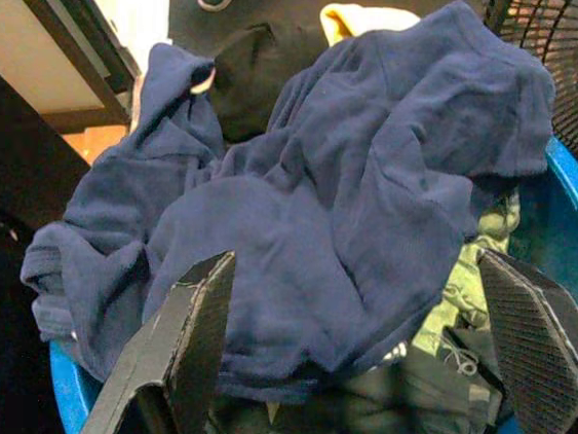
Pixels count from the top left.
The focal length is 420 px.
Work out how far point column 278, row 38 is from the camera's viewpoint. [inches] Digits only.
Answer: 11.3
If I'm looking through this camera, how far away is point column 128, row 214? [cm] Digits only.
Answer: 24.7
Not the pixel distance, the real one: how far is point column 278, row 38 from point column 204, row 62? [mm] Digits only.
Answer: 53
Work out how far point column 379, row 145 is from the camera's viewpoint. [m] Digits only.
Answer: 0.206
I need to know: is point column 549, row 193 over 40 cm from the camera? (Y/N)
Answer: N
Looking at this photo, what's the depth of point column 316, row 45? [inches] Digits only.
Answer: 11.2
